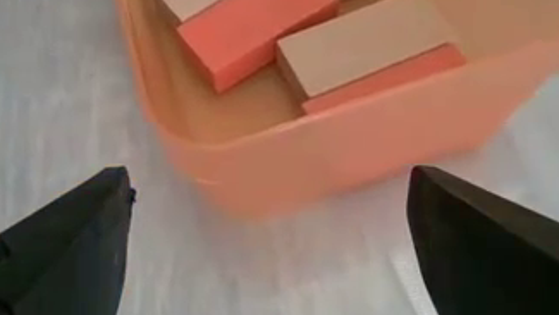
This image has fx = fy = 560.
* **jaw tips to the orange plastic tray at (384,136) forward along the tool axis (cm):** 4.7
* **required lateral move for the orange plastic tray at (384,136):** right
